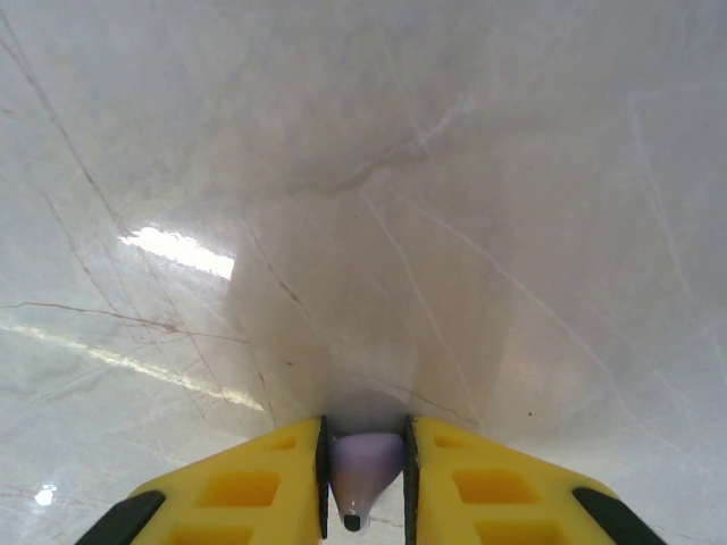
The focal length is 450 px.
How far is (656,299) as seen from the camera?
7.5 centimetres

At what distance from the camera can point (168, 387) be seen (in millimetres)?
88

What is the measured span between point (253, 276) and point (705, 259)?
7.3 cm

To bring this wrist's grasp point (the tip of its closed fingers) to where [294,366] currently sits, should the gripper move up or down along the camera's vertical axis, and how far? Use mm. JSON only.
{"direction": "up", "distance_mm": 18}

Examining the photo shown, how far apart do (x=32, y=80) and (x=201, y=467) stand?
0.06 m

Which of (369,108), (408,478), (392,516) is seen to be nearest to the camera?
(369,108)

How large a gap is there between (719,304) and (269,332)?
0.08 m

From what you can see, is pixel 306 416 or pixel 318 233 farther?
pixel 306 416

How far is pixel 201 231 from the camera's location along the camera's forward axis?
0.07 m

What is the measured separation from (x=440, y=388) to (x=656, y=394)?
42 mm

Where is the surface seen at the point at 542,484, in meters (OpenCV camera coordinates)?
(0.026, 0.030, 0.063)

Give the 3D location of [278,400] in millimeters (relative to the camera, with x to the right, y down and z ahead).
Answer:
(-16, 25, 89)

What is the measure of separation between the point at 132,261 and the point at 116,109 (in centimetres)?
2.4

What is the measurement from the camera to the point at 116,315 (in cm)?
7.9

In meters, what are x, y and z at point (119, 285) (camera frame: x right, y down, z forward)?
(-0.041, 0.002, 0.076)

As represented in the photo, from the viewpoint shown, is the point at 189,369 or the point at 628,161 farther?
the point at 189,369

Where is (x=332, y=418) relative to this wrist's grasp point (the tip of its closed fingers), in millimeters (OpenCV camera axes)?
(-7, -6, -2)

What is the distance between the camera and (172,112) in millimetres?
62

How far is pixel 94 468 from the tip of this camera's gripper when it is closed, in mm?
63

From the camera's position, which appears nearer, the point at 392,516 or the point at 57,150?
the point at 57,150

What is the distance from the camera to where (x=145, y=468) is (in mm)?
100

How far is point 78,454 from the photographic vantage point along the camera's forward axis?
0.324 ft

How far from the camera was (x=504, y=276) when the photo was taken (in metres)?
0.07

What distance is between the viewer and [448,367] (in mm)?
83

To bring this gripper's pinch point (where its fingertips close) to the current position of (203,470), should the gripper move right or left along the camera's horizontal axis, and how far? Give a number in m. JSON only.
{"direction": "left", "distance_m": 0.025}

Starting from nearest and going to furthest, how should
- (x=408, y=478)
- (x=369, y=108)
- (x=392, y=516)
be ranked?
(x=369, y=108), (x=408, y=478), (x=392, y=516)
